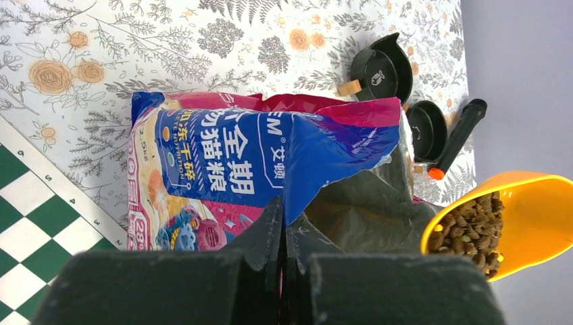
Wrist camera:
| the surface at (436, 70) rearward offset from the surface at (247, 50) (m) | 0.225 |
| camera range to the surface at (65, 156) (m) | 0.345 |
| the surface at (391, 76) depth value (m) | 0.576 |
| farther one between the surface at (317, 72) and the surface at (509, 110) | surface at (509, 110) |
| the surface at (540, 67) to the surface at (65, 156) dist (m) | 0.904 |
